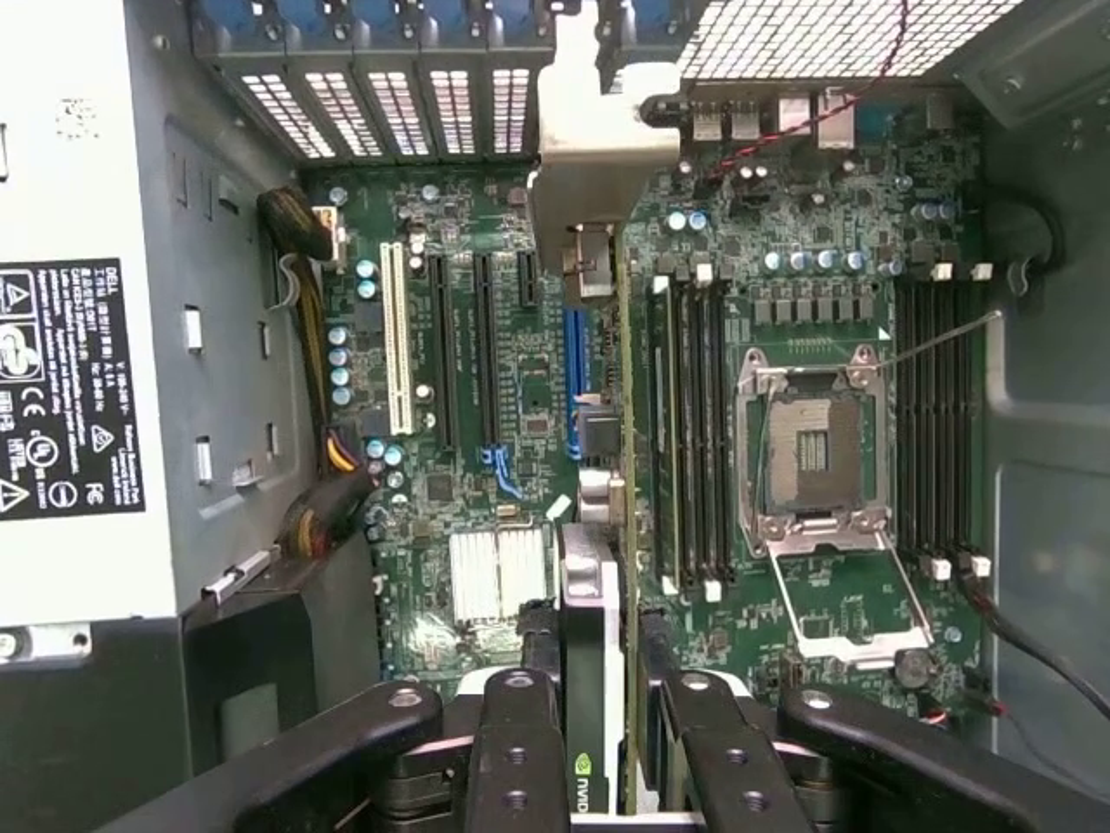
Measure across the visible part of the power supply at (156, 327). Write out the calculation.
True size ~ 15.1 cm
Edges: (156, 44), (156, 616)
Size in pixels = 616 - 44 = 572 px
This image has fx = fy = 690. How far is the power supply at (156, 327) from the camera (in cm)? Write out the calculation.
Distance = focal length * true size / size in pixels = 690 * 15.1 / 572 = 18.2 cm
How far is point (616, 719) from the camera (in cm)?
13.1
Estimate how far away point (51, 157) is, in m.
0.166
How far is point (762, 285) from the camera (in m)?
0.327
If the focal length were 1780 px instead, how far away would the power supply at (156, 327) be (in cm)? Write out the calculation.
Distance = focal length * true size / size in pixels = 1780 * 15.1 / 572 = 47.0 cm
